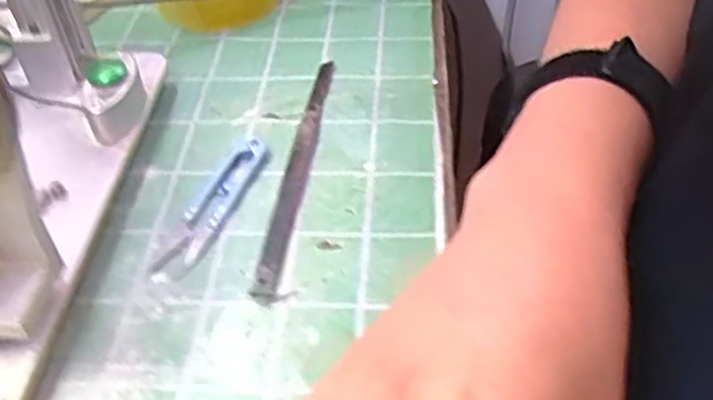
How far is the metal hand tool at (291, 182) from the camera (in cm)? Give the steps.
Edges: (333, 61), (262, 302)
Actual span across the view ≈ 14.6 cm
Span in the image = √((333 - 262)² + (302 - 61)²) = 251 px
Focal length ≈ 740 px
Distance from the camera = focal length × actual span / span in the image = 740 × 14.6 / 251 = 43.0 cm
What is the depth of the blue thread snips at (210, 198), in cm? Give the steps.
Edges: (252, 136), (156, 272)
Actual span across the view ≈ 9.3 cm
Span in the image = √((252 - 156)² + (272 - 136)²) = 166 px
Distance from the camera = focal length × actual span / span in the image = 740 × 9.3 / 166 = 41.5 cm
